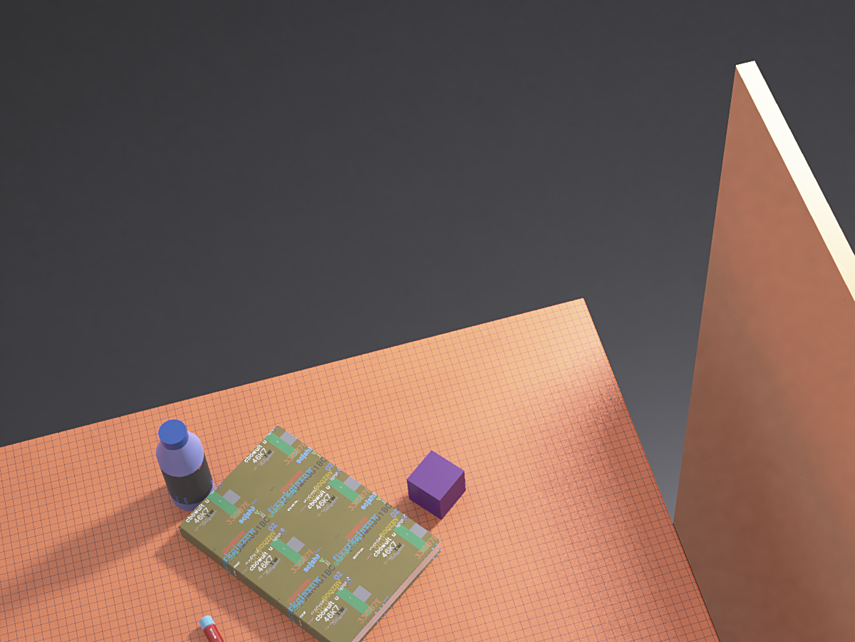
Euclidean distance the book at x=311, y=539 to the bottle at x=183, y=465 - 0.16 m
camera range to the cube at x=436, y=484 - 1.87 m
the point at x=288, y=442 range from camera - 1.94 m
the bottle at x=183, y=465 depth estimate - 1.84 m
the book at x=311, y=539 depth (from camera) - 1.87 m
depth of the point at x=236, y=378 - 2.82 m
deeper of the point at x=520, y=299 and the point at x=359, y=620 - the point at x=520, y=299
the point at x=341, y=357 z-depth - 2.83 m
